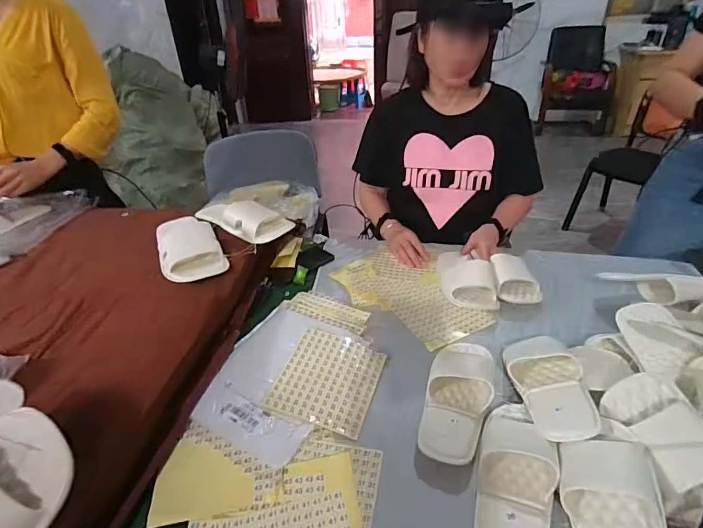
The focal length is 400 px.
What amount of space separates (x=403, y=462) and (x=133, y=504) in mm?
343

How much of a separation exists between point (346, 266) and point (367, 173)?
0.392 m

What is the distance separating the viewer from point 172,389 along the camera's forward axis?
580mm

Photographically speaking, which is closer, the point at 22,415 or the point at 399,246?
the point at 22,415

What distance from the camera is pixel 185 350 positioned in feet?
2.026

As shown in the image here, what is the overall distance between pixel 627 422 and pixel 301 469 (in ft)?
1.456

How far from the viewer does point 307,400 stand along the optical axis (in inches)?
24.73

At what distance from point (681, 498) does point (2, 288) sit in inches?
44.34

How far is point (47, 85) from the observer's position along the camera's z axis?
981mm

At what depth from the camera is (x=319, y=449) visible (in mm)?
573

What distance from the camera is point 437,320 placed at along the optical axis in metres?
0.801

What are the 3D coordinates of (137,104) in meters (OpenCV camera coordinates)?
(-1.228, -0.913, 2.306)

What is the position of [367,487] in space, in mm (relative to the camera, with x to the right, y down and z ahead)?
(22, 293, 527)

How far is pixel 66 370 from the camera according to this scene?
56.4cm

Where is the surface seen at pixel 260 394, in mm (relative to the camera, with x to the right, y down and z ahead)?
(-147, 211, 653)

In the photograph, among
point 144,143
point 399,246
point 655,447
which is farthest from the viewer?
point 144,143

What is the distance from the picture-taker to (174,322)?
65.7 cm

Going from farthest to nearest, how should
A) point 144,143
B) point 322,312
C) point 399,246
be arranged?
1. point 144,143
2. point 399,246
3. point 322,312

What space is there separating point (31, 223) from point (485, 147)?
1.149 metres

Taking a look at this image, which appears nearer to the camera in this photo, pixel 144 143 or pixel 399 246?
pixel 399 246

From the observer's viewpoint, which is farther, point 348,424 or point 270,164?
point 270,164

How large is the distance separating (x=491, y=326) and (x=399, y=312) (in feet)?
0.591

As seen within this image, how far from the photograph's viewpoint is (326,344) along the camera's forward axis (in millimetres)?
716
